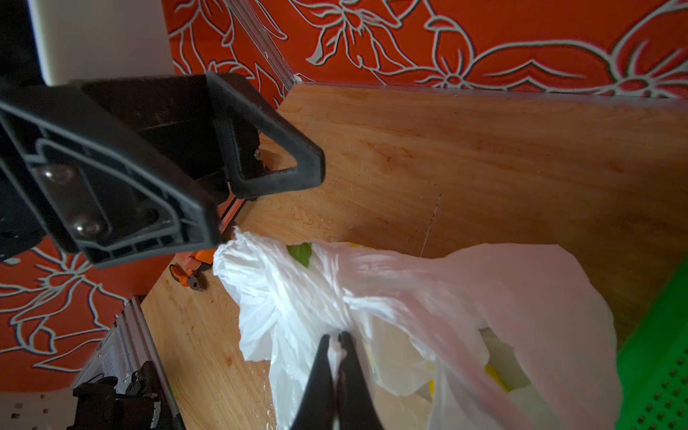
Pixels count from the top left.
1. How far is the point at 176,99 located from the point at 557,72? Give it in cm. Roughly is fine. Tell me briefly.
Around 49 cm, point to point.
2. Between the point at 142,311 and the point at 223,61, how far is it? Give it in cm. Roughly is fine. Tell me briefly.
roughly 63 cm
3. Checking: how far is the point at 248,182 from the point at 416,46? Give it in cm. Roughly is fine. Answer in a sentence.
It's about 45 cm.
4. So how far away from us is the point at 142,311 in this picture? Give it in cm. Roughly is fine. Tell me briefly.
Roughly 59 cm.
5. Which one is deeper in the image, the point at 345,138 or the point at 248,182? Tell me briefly.
The point at 345,138.
6. hey which is further back, the point at 176,99 or the point at 557,72
Answer in a sentence.
I think the point at 557,72.
7. For this image, determine the depth of the point at 223,61. Give it in cm. Roughly is fine. Tell me briefly.
Estimated at 63 cm.
